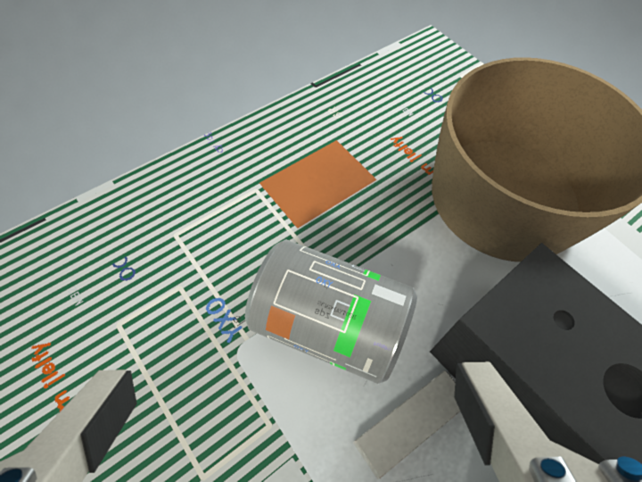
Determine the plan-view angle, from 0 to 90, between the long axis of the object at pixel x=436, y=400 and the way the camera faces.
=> 51 deg
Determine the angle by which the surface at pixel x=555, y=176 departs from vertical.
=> 90 deg
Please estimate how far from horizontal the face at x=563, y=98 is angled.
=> 83 deg
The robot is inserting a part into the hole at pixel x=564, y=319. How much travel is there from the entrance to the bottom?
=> 3 mm
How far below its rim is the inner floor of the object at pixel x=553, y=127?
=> 91 mm
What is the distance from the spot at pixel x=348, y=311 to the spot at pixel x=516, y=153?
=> 287 mm
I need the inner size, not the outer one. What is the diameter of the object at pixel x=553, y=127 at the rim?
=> 164 mm
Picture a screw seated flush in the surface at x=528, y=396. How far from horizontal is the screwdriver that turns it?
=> 0 deg
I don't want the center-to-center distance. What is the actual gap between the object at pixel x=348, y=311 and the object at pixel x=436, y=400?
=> 21 mm
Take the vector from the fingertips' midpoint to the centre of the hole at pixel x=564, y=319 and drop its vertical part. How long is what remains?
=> 188 mm
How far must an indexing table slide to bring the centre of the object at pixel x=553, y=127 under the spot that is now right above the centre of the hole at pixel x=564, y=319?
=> 158 mm
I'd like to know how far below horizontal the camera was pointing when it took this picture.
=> 60 deg
